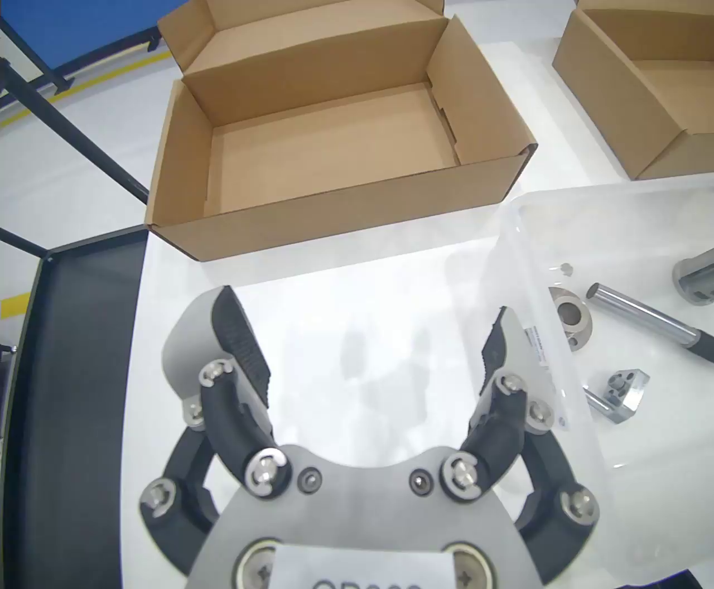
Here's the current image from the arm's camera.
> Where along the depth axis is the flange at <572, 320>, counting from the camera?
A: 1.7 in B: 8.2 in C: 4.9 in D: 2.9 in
B
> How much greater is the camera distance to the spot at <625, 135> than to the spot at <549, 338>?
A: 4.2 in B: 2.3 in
A
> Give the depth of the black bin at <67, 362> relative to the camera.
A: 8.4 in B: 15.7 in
B
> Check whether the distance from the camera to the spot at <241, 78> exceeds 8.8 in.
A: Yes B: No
A
